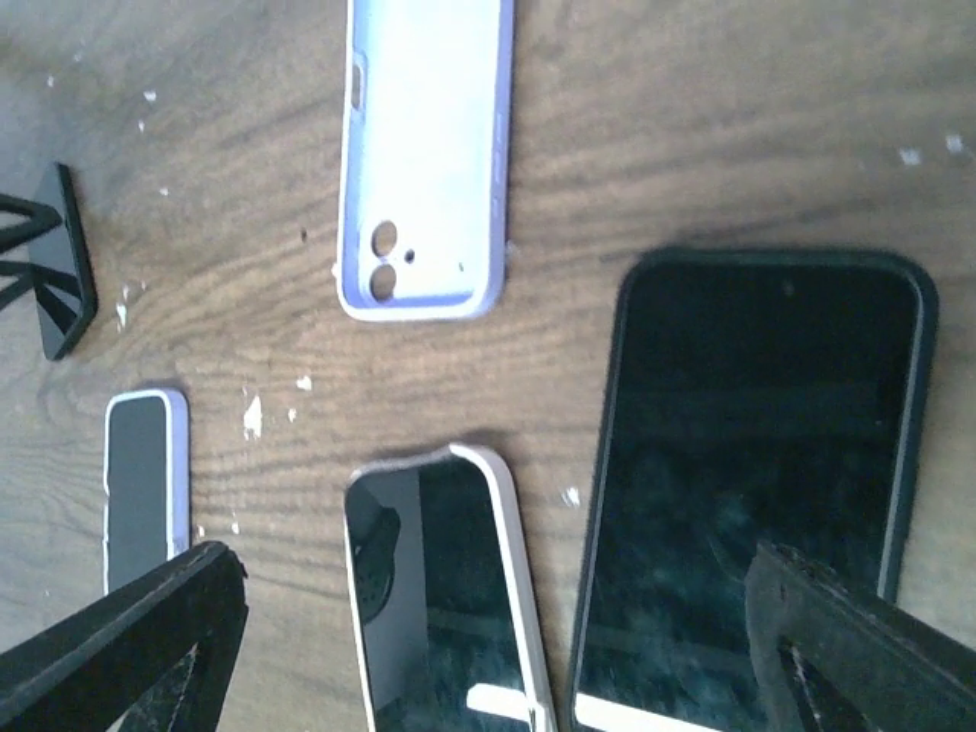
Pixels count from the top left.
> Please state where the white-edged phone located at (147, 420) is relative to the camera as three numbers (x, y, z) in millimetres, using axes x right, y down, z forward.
(-191, 31, 334)
